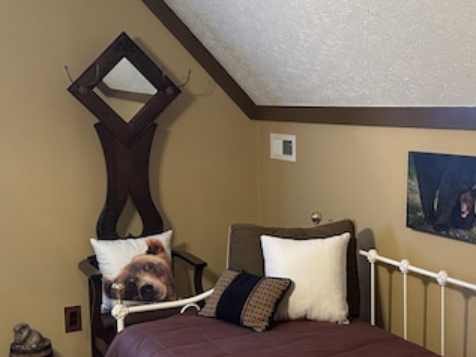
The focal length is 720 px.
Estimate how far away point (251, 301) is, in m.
2.97
